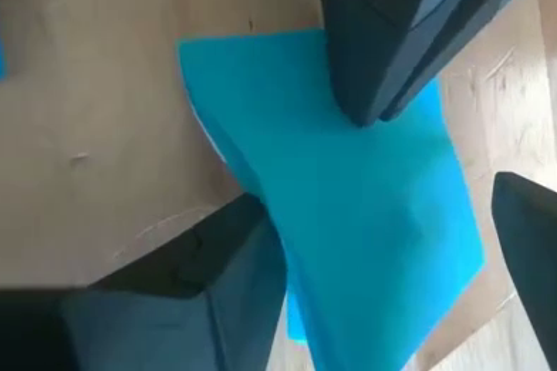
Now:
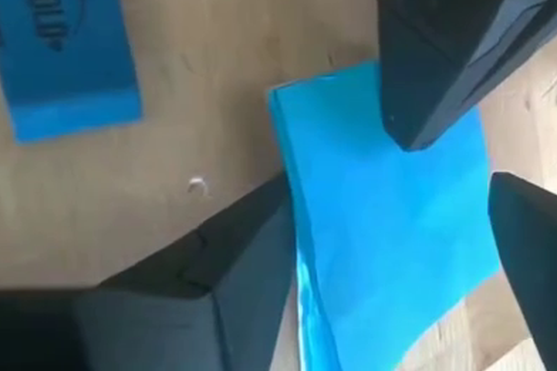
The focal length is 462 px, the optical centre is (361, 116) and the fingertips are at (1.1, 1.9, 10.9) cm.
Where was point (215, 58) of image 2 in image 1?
[108, 7]
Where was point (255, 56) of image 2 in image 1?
[158, 13]
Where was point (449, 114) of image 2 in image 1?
[400, 84]
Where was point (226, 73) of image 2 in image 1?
[122, 31]
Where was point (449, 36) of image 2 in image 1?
out of view
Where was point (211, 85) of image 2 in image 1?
[103, 39]
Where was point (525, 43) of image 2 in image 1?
out of view
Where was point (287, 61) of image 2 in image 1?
[199, 21]
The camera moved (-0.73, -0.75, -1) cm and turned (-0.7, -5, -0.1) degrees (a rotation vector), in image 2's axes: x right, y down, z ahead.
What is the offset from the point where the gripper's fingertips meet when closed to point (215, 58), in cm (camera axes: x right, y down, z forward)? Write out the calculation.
Same point in image 1: (108, 7)
Lens distortion: small
With the camera's turn undone = (108, 7) rotated by (0.7, 5, 0.1) degrees = (158, 5)
Disparity in x = 158 - 215 = -57 px
Pixels from centre = 158 - 361 = -203 px
Depth = (focal length * move right - pixels from centre * move ahead) / disparity = (462 * (-0.73) - (-203) * (-1)) / (-57) = (-337.26 - 203) / (-57) = -540.26 / (-57) = 9.5 cm
Right of the camera = (x - centre x) * depth / focal length = (215 - 361) * 9.5 / 462 = -3.0 cm
Down from the camera = (y - centre y) * depth / focal length = (58 - 116) * 9.5 / 462 = -1.2 cm
Offset = (right, down, depth) - fingertips = (-3.0, -1.2, 9.5) - (1.1, 1.9, 10.9) = (-4.1, -3.1, -1.4) cm
Between the fingers? no
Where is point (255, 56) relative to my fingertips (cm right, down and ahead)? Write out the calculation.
Same point in image 1: (158, 13)
Lens distortion: small
With the camera's turn undone = (158, 13) rotated by (0.7, 5, 0.1) degrees = (204, 10)
Disparity in x = 204 - 255 = -51 px
Pixels from centre = 204 - 361 = -157 px
Depth = (focal length * move right - pixels from centre * move ahead) / disparity = (462 * (-0.73) - (-157) * (-1)) / (-51) = (-337.26 - 157) / (-51) = -494.26 / (-51) = 9.7 cm
Right of the camera = (x - centre x) * depth / focal length = (255 - 361) * 9.7 / 462 = -2.2 cm
Down from the camera = (y - centre y) * depth / focal length = (56 - 116) * 9.7 / 462 = -1.3 cm
Offset = (right, down, depth) - fingertips = (-2.2, -1.3, 9.7) - (1.1, 1.9, 10.9) = (-3.3, -3.2, -1.2) cm
Between the fingers? no
